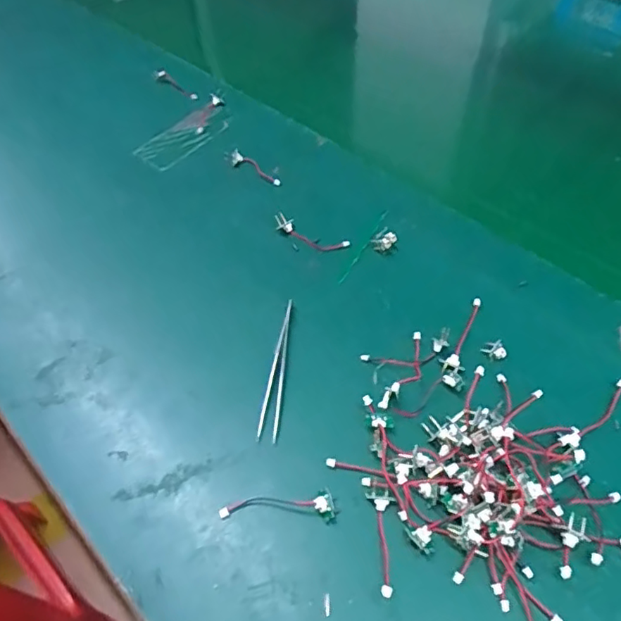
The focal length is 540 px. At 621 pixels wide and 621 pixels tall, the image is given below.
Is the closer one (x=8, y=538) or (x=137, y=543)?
(x=137, y=543)

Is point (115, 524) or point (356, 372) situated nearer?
point (115, 524)

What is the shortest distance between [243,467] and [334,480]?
5.3 centimetres

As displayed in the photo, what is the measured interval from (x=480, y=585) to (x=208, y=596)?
134 mm

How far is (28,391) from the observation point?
0.35 m

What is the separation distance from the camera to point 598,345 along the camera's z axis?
0.36 m

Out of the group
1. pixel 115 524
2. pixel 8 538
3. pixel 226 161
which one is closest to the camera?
pixel 115 524

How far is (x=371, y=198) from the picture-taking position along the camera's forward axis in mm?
451

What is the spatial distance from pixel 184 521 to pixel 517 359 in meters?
0.23

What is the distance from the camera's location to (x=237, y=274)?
1.364 ft

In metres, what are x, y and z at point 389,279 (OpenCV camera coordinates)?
(0.058, -0.023, 0.400)

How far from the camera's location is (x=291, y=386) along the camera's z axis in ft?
1.12

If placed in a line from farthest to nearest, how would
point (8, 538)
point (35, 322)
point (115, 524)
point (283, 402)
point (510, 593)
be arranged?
1. point (8, 538)
2. point (35, 322)
3. point (283, 402)
4. point (115, 524)
5. point (510, 593)

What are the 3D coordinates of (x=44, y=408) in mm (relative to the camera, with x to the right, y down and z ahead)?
(-169, 62, 342)

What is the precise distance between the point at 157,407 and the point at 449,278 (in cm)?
22.3

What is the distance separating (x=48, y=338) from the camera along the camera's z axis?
0.38 meters

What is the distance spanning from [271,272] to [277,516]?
182mm

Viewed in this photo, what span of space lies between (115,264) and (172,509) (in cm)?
21.7

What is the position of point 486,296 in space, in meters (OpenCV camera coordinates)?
(0.125, -0.010, 0.385)

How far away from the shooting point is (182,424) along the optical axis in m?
0.33

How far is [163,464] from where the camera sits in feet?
1.03

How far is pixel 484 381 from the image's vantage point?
337mm

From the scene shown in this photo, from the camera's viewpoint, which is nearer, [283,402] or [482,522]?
[482,522]
